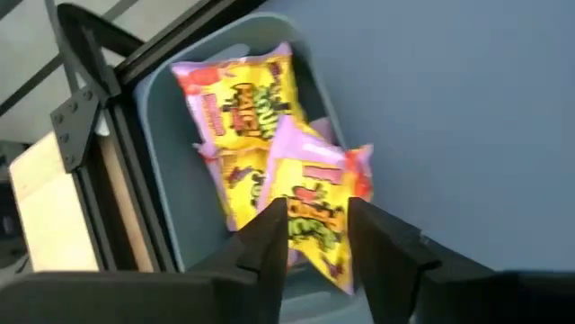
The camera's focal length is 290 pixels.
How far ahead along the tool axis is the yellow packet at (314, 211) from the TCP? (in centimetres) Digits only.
2.9
